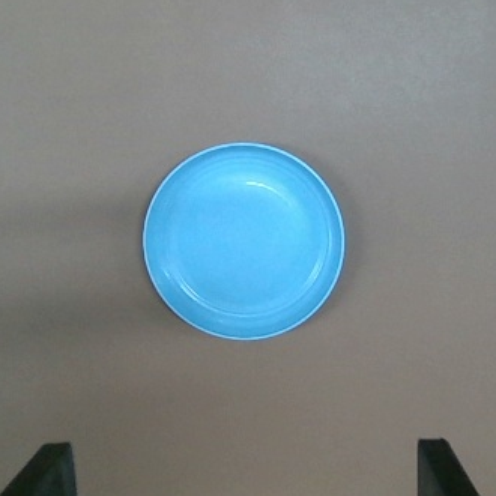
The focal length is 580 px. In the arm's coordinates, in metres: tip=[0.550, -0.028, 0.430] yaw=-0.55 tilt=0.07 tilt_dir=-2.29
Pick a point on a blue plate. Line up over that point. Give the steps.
Blue plate: at (244, 241)
Spot straight below the gripper: (275, 217)
Error right in the image ≈ -0.032 m
Error up in the image ≈ -0.024 m
Image right, in the arm's axes = (cos(yaw), sin(yaw)) = (cos(-0.55), sin(-0.55)) = (0.853, -0.523)
Image up, in the arm's axes = (-sin(yaw), cos(yaw)) = (0.523, 0.853)
Move = error right × image right + error up × image up = -0.032 × (0.853, -0.523) + (-0.024) × (0.523, 0.853) = (-0.040, -0.004) m
New position = tip + move = (0.550, -0.028) + (-0.040, -0.004) = (0.510, -0.032) m
Length of the move = √((-0.040)² + (-0.004)²) = 0.040 m
Already lined up (within 0.02 m)? 0.040 ≥ 0.02, so no
